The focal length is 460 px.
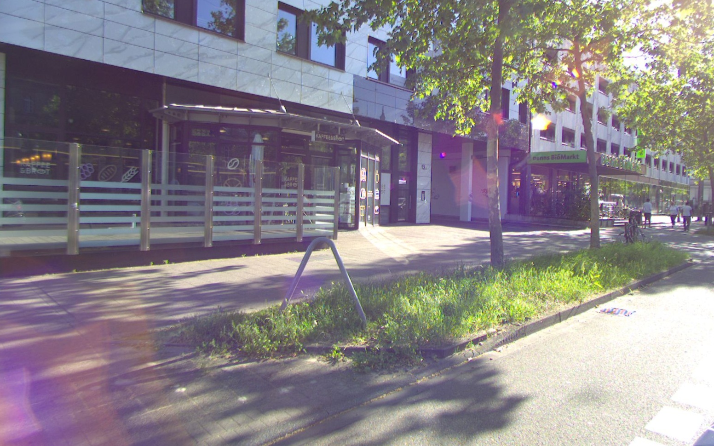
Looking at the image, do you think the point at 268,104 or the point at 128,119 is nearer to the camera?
the point at 128,119

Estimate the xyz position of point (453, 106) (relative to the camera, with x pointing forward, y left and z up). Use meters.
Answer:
(13.94, -2.98, 3.46)

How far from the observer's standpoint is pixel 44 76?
37.0ft

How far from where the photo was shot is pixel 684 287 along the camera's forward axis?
838cm

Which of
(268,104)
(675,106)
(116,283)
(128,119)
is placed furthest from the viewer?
(675,106)

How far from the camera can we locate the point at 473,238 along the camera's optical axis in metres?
15.2

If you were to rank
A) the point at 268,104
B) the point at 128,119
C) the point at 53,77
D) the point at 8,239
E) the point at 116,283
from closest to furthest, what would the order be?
the point at 116,283
the point at 8,239
the point at 53,77
the point at 128,119
the point at 268,104

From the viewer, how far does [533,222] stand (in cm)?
2559

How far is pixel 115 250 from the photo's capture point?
8.27 metres

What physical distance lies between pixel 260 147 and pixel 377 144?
216 inches

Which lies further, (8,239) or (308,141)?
(308,141)

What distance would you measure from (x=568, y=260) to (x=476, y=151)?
841 inches

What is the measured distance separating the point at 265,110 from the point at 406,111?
775 centimetres

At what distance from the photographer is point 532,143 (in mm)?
32295

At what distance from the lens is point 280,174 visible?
16.3 metres

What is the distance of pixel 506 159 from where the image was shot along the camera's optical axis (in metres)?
27.6

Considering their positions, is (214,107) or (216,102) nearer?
(214,107)

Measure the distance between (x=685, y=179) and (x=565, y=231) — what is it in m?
60.2

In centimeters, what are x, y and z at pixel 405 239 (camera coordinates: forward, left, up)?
(1425, -150, -48)

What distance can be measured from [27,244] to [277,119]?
756cm

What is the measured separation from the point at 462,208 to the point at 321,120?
13.4m

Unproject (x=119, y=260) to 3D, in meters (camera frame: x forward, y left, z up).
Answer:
(8.31, 4.31, -0.65)

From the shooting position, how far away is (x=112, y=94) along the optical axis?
508 inches
